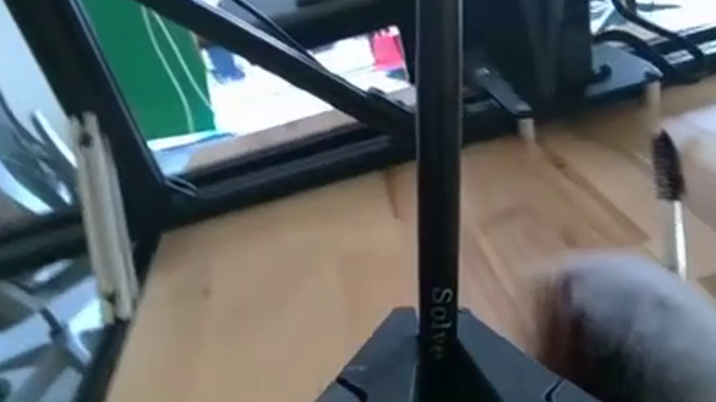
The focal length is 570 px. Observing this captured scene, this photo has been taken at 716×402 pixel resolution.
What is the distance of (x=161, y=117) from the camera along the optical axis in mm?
2582

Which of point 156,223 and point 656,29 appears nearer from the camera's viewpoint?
point 156,223

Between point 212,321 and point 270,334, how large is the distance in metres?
0.046

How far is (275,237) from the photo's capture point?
41.7 centimetres

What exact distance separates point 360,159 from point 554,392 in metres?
0.401

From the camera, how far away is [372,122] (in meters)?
0.456

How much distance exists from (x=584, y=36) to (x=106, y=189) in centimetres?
37.6

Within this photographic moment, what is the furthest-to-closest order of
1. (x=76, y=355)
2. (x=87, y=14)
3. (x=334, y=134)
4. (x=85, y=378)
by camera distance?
1. (x=76, y=355)
2. (x=334, y=134)
3. (x=87, y=14)
4. (x=85, y=378)

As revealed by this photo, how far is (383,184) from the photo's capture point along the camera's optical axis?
445mm

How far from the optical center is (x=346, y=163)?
0.465 meters

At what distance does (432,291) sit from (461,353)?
0.033 feet

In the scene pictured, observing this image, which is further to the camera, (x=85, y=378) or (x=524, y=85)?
(x=524, y=85)

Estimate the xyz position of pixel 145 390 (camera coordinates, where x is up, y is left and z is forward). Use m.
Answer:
(-0.103, 0.115, 0.308)

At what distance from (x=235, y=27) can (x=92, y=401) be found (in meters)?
0.257

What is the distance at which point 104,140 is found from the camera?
16.68 inches

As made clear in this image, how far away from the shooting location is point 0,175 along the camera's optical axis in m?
1.147

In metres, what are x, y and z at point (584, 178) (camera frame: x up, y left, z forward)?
(0.015, -0.154, 0.380)

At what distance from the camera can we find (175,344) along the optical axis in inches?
13.27

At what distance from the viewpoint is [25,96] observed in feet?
4.389

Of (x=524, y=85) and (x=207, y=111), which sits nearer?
(x=524, y=85)

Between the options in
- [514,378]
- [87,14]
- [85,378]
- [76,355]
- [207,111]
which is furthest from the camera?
[207,111]

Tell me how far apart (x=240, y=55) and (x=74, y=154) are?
0.137m

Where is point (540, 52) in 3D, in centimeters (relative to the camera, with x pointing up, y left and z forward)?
(11.5, -14.1, 44.0)
